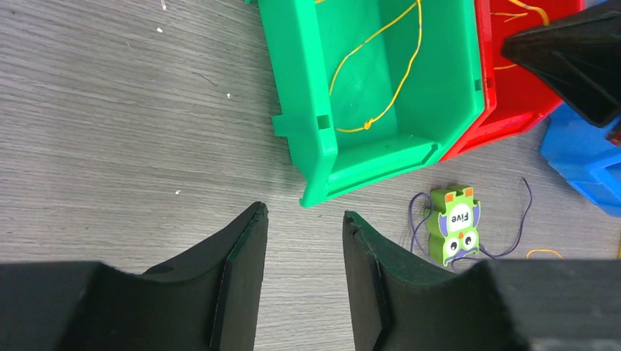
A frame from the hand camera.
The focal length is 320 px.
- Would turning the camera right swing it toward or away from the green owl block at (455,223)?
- toward
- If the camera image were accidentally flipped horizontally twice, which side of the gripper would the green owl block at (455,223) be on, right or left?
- right
